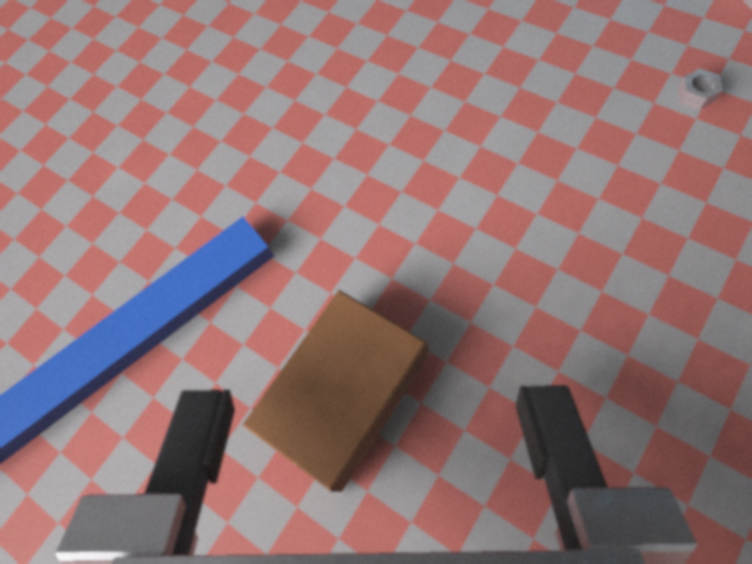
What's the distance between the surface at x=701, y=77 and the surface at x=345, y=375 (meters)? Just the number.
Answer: 0.181
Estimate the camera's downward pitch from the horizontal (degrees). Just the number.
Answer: 67
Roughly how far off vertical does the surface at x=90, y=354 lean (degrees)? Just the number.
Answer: 90
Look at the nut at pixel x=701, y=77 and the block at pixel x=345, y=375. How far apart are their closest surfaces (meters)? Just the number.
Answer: 0.144
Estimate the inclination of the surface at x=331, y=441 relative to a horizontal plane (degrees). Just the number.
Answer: 0
